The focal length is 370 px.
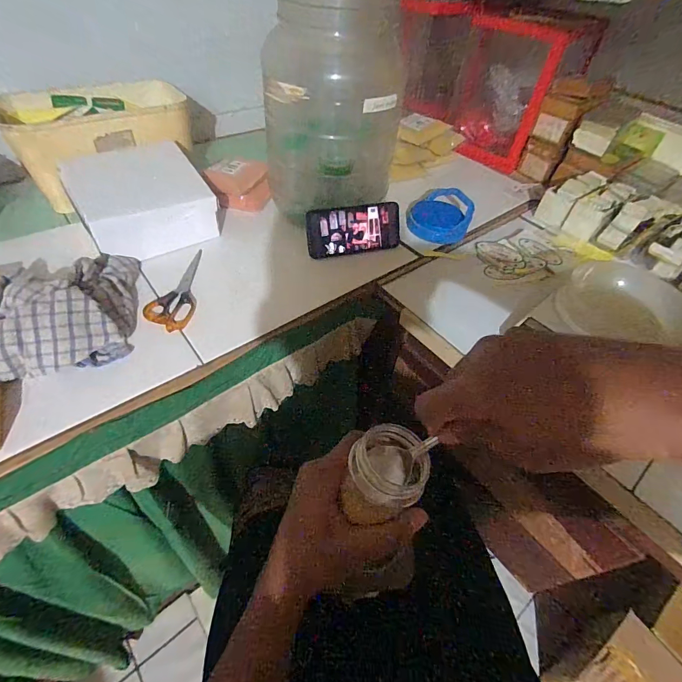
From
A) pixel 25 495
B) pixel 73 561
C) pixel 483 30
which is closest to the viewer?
pixel 25 495

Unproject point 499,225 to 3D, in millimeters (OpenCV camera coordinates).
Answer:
(311, -231, 730)

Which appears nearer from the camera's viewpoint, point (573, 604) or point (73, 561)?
point (73, 561)

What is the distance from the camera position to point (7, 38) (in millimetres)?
664

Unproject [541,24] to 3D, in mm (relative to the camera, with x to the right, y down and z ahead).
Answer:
(387, -616, 701)

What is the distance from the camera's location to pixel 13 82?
2.308 ft

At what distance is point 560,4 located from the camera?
66.2 centimetres

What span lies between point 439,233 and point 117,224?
1.730 ft

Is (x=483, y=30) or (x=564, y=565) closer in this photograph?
(x=564, y=565)

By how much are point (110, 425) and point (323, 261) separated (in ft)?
1.253

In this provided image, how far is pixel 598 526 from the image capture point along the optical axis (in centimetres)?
49.4

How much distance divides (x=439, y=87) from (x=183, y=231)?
744 mm

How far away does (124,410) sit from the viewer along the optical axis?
42.7 centimetres

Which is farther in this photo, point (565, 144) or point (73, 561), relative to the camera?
point (565, 144)

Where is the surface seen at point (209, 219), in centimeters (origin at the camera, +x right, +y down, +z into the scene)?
(-21.8, -20.2, 60.1)

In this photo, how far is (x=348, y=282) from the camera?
0.592 metres

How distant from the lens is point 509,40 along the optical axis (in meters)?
0.756

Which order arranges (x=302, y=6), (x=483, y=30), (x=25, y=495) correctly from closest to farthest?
(x=25, y=495) → (x=302, y=6) → (x=483, y=30)

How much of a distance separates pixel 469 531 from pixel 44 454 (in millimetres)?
561

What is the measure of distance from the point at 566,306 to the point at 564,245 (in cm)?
24.6

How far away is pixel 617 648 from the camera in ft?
2.622

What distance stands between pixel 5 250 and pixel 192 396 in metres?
0.487

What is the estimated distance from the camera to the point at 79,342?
421 mm
